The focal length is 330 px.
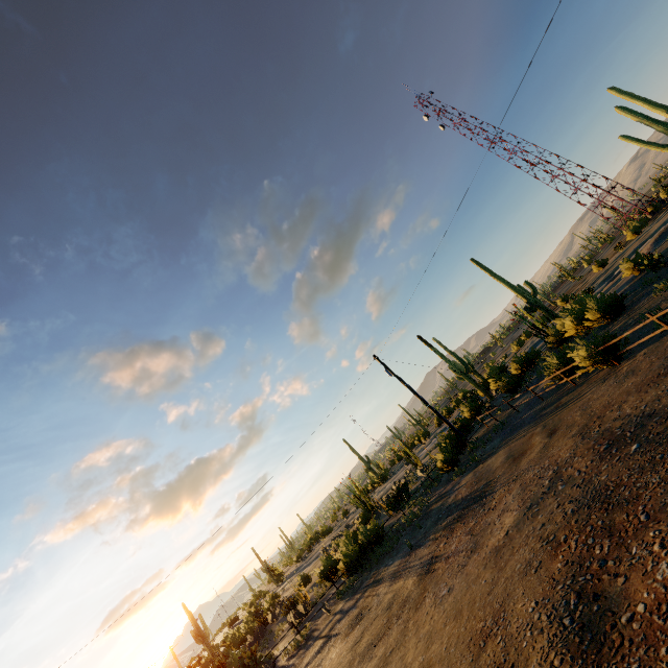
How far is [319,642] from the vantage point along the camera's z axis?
47.3ft

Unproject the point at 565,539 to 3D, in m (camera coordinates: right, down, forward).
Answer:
(4.30, 3.81, 6.21)

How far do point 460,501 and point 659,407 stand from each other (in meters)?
8.94

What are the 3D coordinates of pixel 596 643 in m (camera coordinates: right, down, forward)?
(3.22, 3.80, 4.10)

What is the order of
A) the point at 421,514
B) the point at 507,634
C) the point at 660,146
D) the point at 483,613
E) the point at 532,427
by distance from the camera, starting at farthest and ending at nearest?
the point at 660,146
the point at 421,514
the point at 532,427
the point at 483,613
the point at 507,634

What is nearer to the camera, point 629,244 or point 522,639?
point 522,639

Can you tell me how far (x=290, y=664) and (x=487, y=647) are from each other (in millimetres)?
14564

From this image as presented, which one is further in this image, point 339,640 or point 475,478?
point 475,478

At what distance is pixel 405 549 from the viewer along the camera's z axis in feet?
49.5

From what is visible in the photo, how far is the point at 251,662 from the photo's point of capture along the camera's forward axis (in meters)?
19.8

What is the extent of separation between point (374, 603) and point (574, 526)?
982 centimetres

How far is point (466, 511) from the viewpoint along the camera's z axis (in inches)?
496

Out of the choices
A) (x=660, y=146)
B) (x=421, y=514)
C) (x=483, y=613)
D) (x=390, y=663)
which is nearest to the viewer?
(x=483, y=613)

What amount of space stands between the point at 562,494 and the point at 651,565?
371 centimetres

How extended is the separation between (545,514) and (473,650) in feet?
10.6

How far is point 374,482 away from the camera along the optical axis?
71.2 metres

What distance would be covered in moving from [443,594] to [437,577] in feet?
4.35

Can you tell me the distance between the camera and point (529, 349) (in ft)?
137

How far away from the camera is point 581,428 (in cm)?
1012

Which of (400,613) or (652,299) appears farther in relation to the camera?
(652,299)

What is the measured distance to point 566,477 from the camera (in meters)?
8.19

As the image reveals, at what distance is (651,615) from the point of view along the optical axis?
12.5 feet

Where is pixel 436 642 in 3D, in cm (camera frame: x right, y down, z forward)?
(217, 651, 705)
